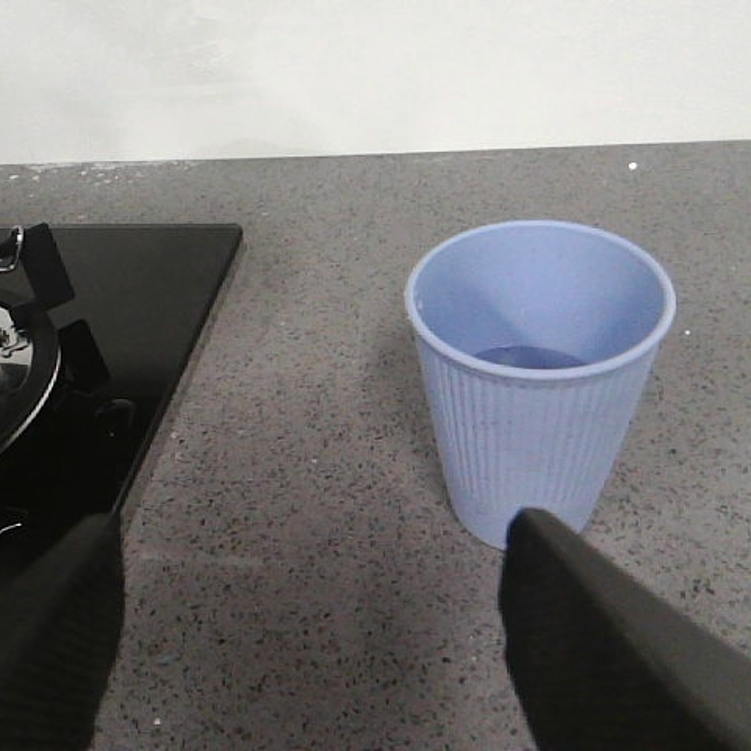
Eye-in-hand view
To bring the tool in line with the pale blue ribbed cup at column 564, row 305, nudge it right.
